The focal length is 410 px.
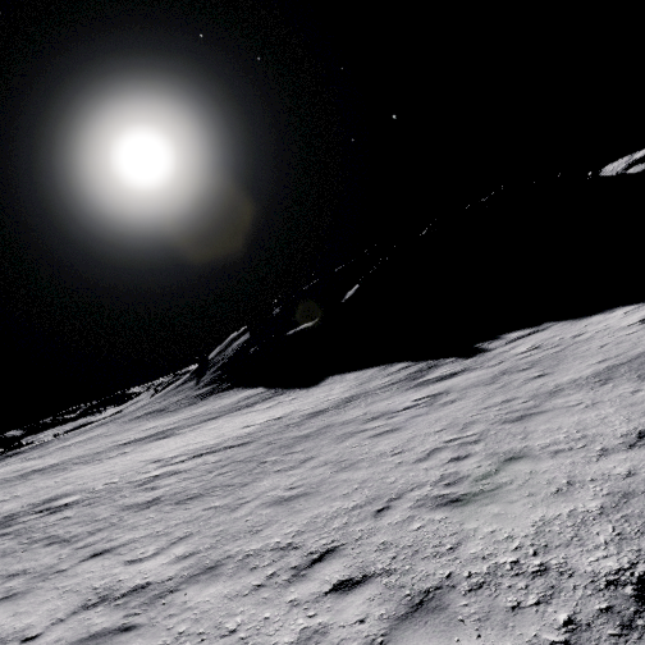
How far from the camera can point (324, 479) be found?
31.6 ft

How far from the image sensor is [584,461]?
20.9 ft

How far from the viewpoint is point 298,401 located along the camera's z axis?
1030 inches

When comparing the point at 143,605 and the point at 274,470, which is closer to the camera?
the point at 143,605

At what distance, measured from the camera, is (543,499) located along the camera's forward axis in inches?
220

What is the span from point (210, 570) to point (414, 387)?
12867mm

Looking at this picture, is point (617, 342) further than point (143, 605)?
Yes

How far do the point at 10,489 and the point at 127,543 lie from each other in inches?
834

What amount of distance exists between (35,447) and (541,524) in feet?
282

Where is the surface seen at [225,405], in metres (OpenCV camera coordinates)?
(-8.80, 7.89, 38.00)

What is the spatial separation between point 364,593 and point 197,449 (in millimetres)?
16280

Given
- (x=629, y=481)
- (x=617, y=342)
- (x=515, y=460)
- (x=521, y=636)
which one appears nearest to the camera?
(x=521, y=636)

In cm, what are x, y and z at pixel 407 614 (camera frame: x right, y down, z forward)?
(93, 322, 416)

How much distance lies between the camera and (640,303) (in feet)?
57.5

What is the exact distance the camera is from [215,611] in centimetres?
546

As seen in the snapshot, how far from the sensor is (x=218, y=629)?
503cm

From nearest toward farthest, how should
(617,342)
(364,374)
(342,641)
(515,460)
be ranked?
(342,641) → (515,460) → (617,342) → (364,374)

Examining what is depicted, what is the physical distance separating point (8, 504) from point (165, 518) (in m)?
14.8

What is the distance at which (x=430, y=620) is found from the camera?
3.97 meters

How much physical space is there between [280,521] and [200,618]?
8.64ft

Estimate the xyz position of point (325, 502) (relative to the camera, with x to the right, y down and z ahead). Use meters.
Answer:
(0.08, 3.75, 8.16)

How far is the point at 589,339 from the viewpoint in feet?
50.7

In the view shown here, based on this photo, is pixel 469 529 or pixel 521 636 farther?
pixel 469 529
